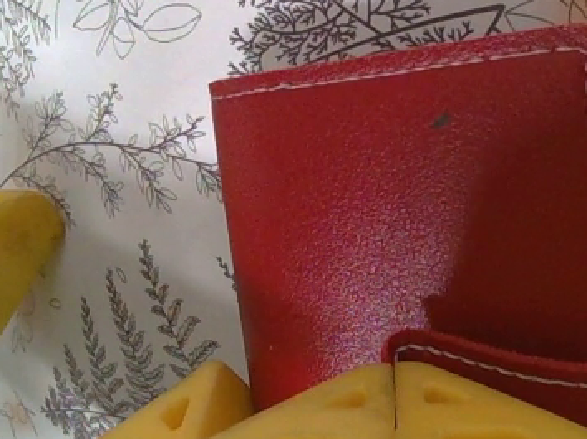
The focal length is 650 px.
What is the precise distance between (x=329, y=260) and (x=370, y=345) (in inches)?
0.59

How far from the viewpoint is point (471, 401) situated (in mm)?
78

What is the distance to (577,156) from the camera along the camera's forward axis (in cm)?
7.7

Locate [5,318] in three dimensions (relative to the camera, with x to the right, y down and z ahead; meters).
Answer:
(-0.082, 0.028, 0.203)

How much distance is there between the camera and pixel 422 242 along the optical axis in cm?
9.5

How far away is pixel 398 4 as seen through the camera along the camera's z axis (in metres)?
0.108

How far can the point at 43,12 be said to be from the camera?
185mm

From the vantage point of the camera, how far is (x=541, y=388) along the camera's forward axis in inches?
3.30

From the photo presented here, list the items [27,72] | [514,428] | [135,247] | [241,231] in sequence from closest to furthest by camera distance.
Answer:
[514,428], [241,231], [135,247], [27,72]

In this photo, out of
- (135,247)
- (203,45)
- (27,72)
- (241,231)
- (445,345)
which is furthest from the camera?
(27,72)

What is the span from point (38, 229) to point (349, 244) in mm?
123

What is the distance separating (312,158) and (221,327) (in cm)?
6.7

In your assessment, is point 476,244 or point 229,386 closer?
point 476,244

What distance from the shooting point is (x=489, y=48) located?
82 mm

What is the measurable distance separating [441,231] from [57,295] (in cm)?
15.0

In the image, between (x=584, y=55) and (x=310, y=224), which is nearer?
(x=584, y=55)

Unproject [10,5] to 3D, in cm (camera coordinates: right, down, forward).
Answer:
(-8.2, -6.3, 19.6)

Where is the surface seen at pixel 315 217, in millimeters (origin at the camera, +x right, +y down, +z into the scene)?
(4, 0, 108)

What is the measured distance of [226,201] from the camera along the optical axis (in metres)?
0.123

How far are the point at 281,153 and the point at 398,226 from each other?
25mm

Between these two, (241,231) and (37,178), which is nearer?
(241,231)

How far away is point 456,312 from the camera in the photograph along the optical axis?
0.094m

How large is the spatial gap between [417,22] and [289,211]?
0.039 meters
